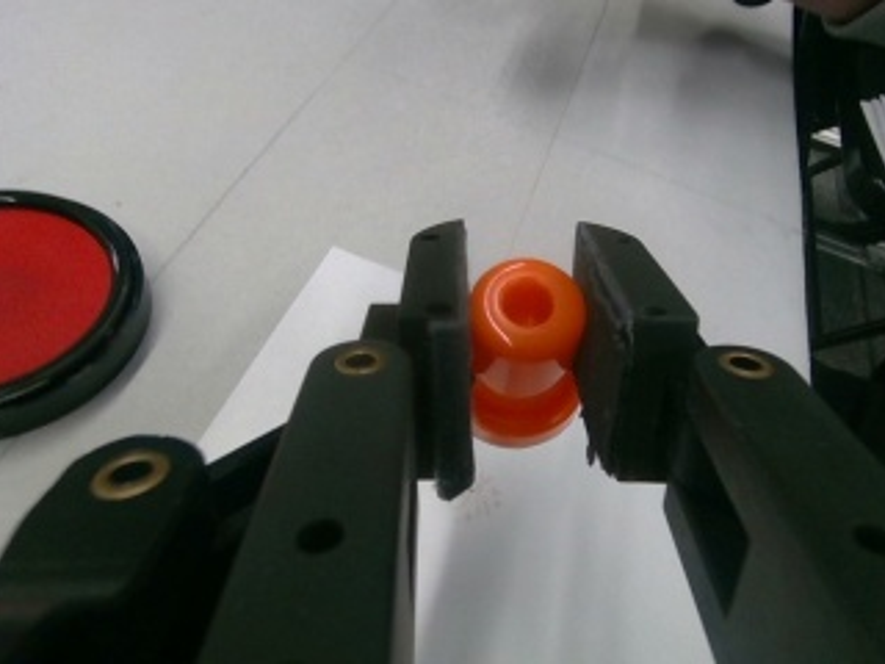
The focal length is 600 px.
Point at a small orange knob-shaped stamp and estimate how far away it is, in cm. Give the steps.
Location: (524, 297)
Edge pixels: (528, 261), (528, 444)
Size in pixels = 444 - 261 = 183 px
Physical size ≈ 3.1 cm
Depth = focal length * physical size / size in pixels = 600 * 3.1 / 183 = 10.2 cm
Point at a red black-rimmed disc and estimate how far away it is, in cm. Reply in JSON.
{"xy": [20, 294], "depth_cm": 14.4}
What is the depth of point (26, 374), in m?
0.133
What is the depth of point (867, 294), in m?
1.333
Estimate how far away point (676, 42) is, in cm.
30.9
